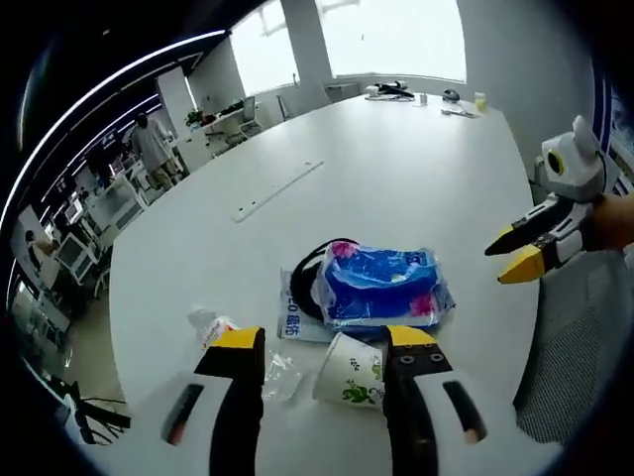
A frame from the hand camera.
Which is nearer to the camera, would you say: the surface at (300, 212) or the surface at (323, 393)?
surface at (323, 393)
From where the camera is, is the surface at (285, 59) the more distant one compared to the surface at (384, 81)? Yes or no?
Yes
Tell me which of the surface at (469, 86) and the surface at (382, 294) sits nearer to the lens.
surface at (382, 294)
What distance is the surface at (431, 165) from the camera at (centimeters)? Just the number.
46.2
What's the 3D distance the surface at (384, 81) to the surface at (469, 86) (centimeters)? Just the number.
102.4
